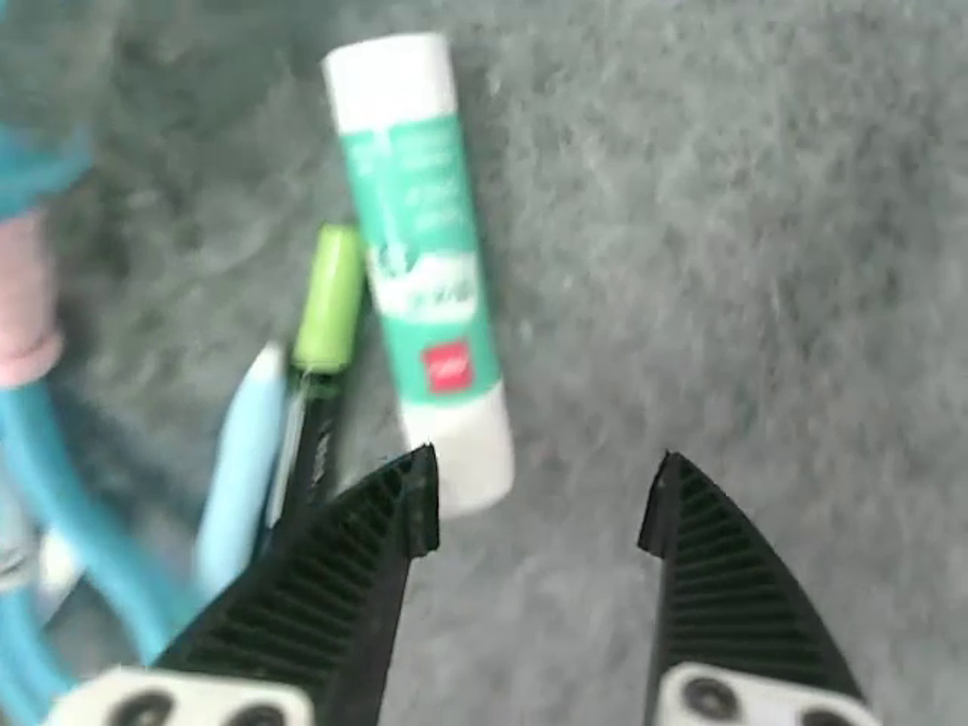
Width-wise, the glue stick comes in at 20 mm.
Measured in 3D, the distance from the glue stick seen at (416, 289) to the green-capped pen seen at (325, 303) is 19 mm.
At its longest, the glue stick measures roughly 84 mm.
